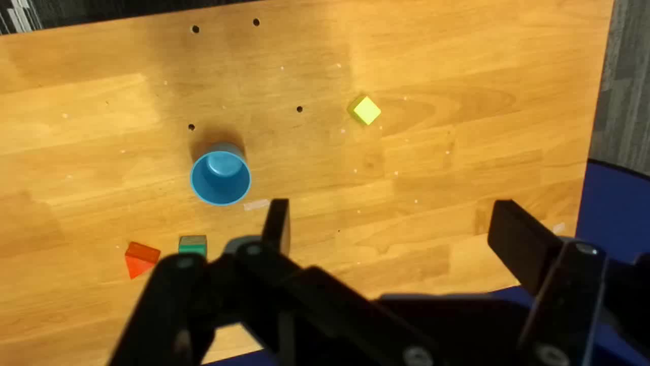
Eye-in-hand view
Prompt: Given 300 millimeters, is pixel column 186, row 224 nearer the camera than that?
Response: No.

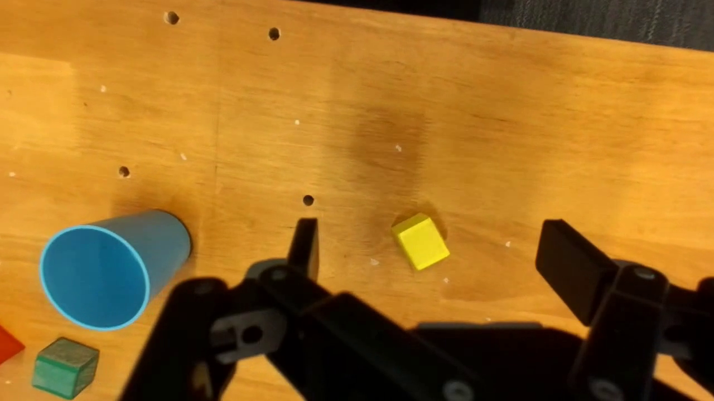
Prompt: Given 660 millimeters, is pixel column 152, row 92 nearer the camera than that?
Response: Yes.

